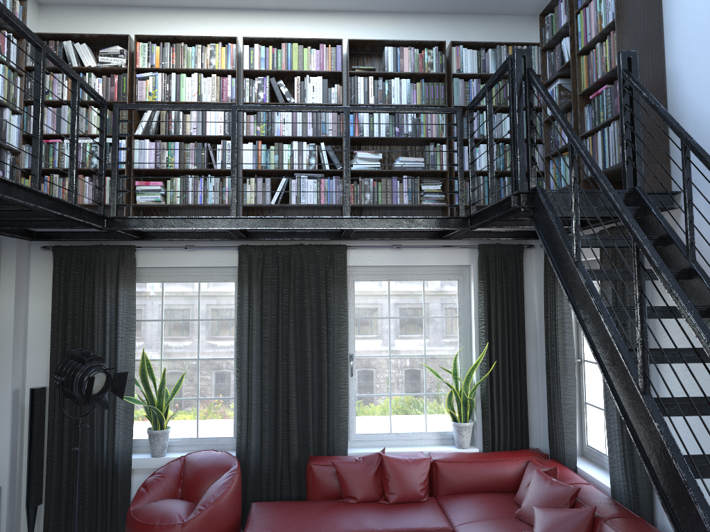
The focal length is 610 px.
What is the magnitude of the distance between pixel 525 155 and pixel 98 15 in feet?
13.0

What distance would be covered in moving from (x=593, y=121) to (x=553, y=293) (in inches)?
62.6

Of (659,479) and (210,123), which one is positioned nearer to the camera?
(659,479)

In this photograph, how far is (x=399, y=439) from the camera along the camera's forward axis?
543 cm

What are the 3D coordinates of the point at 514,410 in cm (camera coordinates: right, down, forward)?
(138, 147, 533)

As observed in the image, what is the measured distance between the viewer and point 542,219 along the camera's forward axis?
3.31 m

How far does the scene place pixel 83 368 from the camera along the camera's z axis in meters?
4.39

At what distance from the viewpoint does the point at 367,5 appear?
18.1 ft

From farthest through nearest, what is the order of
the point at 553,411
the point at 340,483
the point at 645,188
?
1. the point at 553,411
2. the point at 340,483
3. the point at 645,188

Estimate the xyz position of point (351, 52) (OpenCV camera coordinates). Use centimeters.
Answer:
(-3, -171, 557)

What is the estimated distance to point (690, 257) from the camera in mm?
2919

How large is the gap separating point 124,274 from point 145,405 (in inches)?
43.1

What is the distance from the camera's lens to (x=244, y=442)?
16.9 ft

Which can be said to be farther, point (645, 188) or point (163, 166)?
point (163, 166)

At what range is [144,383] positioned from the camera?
16.5 feet

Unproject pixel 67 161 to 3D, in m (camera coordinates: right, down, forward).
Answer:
(-2.36, -0.66, 5.05)

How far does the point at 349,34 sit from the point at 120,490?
437cm

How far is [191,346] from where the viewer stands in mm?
5407

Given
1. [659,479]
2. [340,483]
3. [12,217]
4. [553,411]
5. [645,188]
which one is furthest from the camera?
[553,411]

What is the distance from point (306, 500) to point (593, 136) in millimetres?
3517

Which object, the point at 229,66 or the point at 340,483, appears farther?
the point at 229,66

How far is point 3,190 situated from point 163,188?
2225 mm

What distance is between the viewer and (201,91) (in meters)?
5.19
